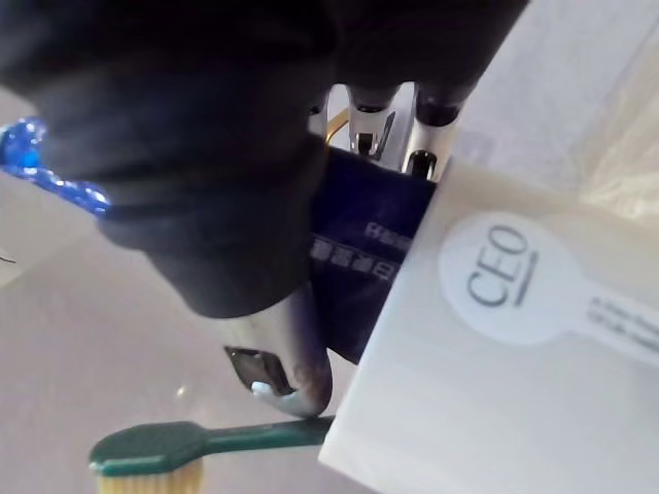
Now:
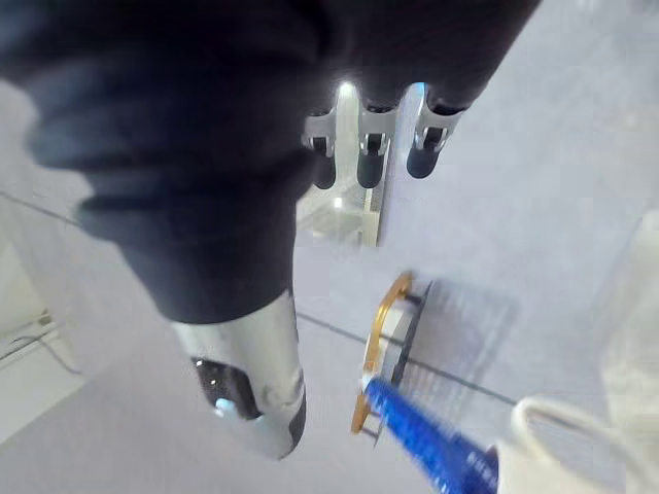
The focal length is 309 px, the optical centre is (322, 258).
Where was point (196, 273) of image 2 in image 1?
on the gripper
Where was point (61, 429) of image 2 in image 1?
out of view
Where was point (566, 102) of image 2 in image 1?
out of view
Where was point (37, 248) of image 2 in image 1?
out of view
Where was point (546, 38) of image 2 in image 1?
out of view
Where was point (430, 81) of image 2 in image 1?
on the gripper
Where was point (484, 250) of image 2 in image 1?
hidden
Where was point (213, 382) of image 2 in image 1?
on the gripper
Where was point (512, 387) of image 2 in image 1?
hidden
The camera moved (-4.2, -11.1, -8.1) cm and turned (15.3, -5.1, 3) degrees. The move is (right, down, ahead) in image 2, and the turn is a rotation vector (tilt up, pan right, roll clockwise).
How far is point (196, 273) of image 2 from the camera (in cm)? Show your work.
In image 1: it moves with the camera, so can't triangulate
Estimated depth ≈ 5.7 cm
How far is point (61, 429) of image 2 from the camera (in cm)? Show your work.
In image 1: out of view, so can't triangulate
Estimated depth ≈ 118.0 cm
